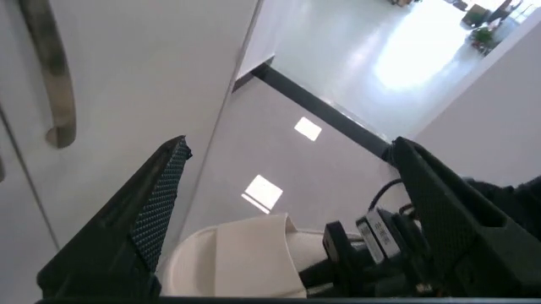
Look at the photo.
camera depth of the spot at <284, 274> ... 10.0 in
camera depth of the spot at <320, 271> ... 10.3 in
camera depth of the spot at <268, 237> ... 10.9 in
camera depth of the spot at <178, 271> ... 10.2 in
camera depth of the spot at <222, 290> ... 9.5 in
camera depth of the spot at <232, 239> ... 10.8 in
